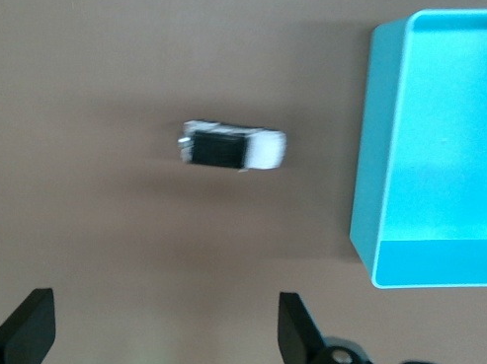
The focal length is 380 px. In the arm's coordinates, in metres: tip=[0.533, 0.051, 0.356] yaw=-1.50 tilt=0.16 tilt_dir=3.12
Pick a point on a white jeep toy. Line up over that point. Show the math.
White jeep toy: pixel (232, 146)
Going straight down, the gripper lands at: (187, 141)
Gap right in the image: about 0.054 m
Gap up in the image: about -0.004 m
Image right, in the arm's axes = (cos(yaw), sin(yaw)) = (cos(-1.50), sin(-1.50)) = (0.071, -0.997)
Image up, in the arm's axes = (-sin(yaw), cos(yaw)) = (0.997, 0.071)
Move = gap right * image right + gap up * image up = 0.054 * (0.071, -0.997) + (-0.004) * (0.997, 0.071) = (0.000, -0.054) m
Goal = tip + move = (0.533, 0.051) + (0.000, -0.054) = (0.533, -0.003) m
Distance to move = sqrt(0.000^2 + (-0.054)^2) = 0.054 m
Lined up to begin with (within 0.02 m)? 0.054 >= 0.02, so no
